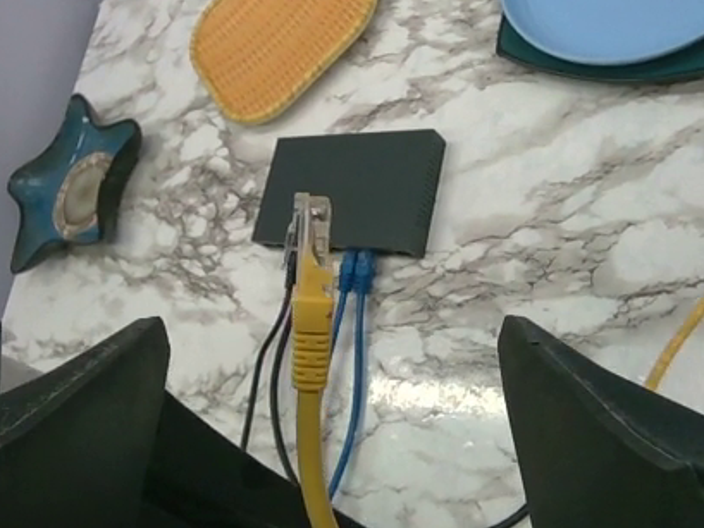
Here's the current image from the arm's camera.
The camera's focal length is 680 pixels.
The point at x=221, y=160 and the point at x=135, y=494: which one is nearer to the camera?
the point at x=135, y=494
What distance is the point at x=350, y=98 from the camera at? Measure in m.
0.613 m
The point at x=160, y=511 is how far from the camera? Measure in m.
0.162 m
